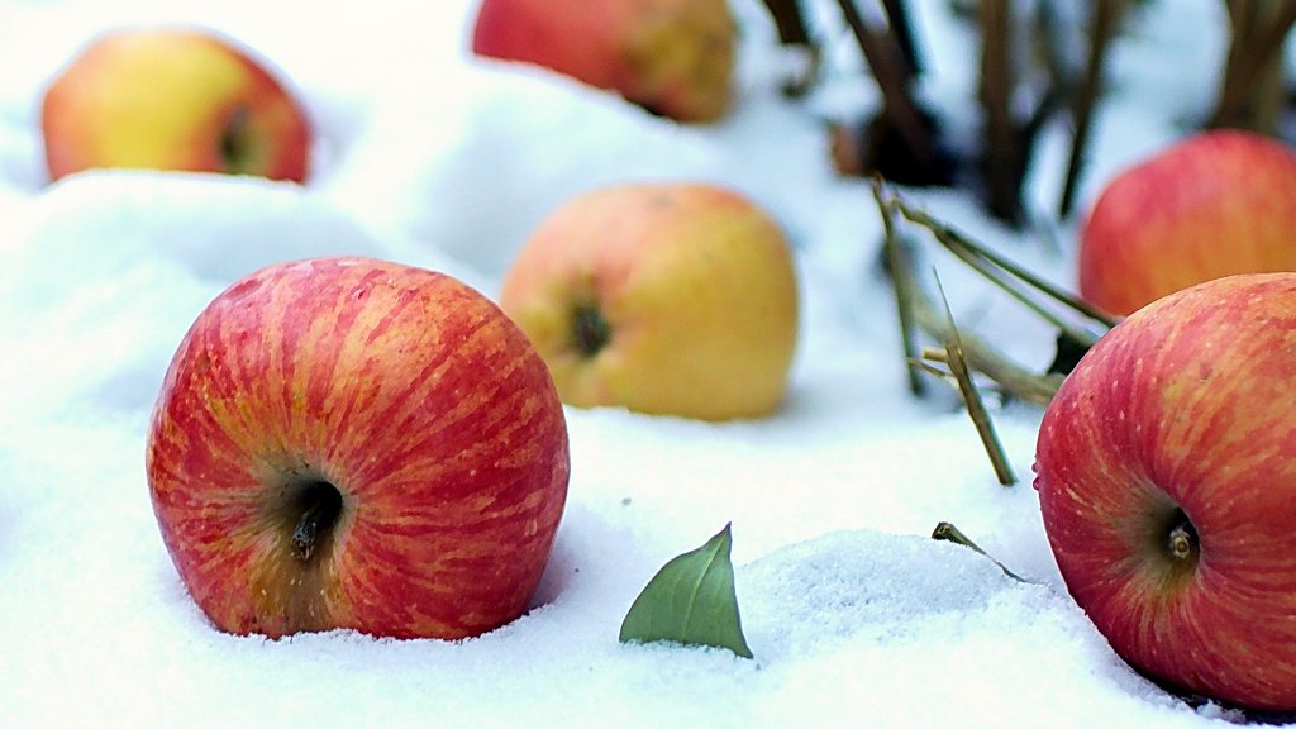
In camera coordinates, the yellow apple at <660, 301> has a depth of 51.2 centimetres.
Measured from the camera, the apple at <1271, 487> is 35.6 centimetres away.
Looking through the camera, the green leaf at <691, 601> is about 38.2 centimetres away.
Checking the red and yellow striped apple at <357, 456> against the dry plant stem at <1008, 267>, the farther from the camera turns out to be the dry plant stem.
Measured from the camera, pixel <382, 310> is 39.3 centimetres away.
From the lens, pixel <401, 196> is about 60.4 centimetres away.
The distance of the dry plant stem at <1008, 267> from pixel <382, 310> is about 13.2 centimetres.
